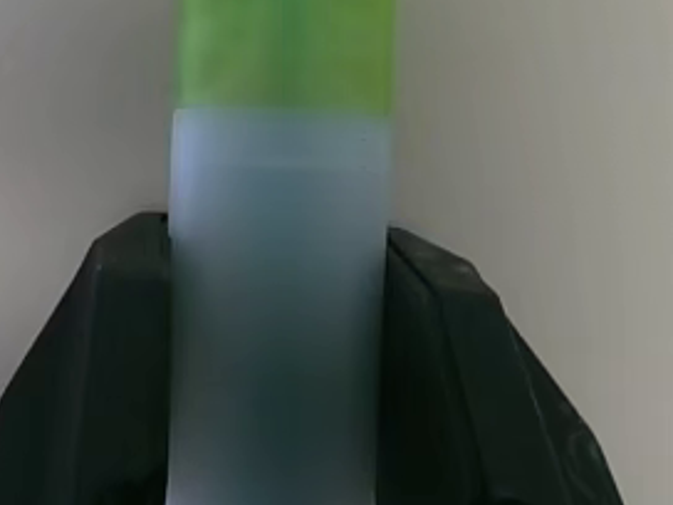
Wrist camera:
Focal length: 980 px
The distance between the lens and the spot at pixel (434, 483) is 9.1 cm.
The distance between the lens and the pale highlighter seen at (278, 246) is 10.6 cm.
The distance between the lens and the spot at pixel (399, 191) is 12.1 cm.
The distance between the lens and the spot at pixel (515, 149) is 12.2 cm.
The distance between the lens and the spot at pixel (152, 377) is 8.6 cm.
